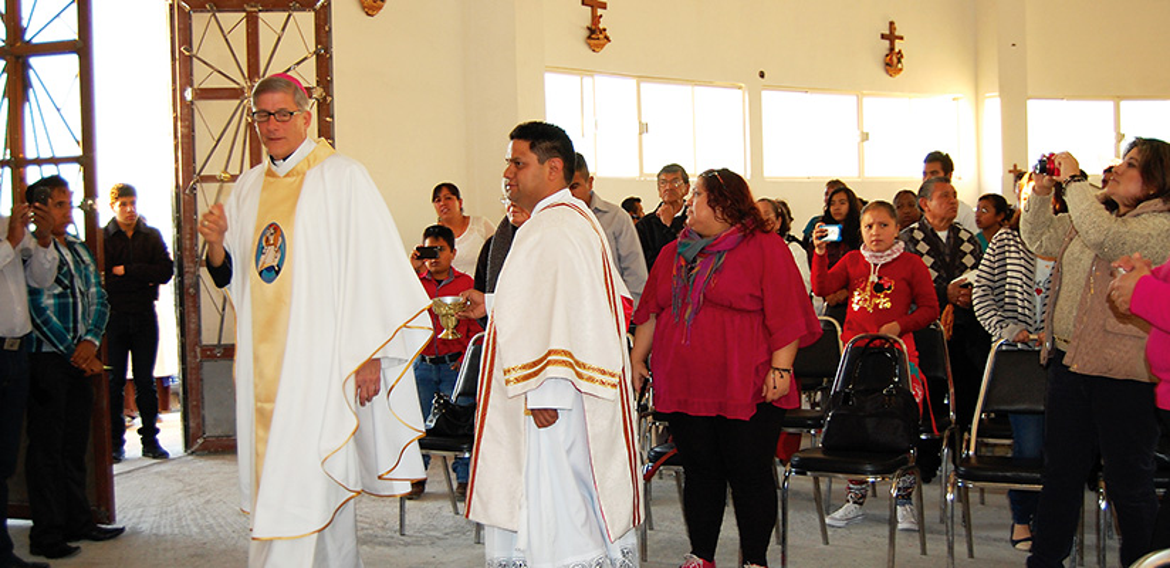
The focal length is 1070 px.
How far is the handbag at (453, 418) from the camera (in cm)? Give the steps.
Edge pixels: (427, 420), (474, 420)
Actual span ≈ 22.8 cm
Apparent span = 474 − 427 = 47 px
Depth = focal length × actual span ÷ apparent span = 1070 × 22.8 ÷ 47 = 519.1 cm
